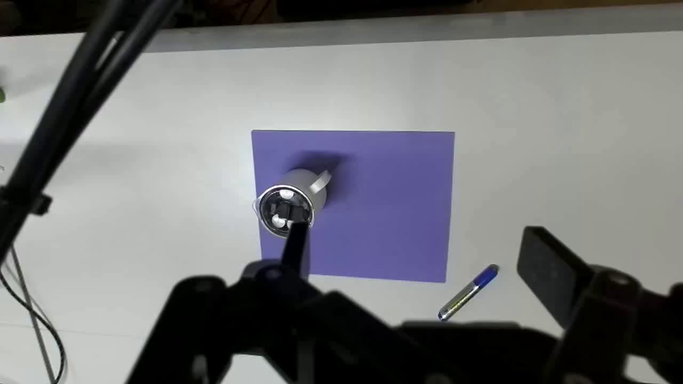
what depth is the mat at
Give it in meters. Just the number.
Answer: 0.639
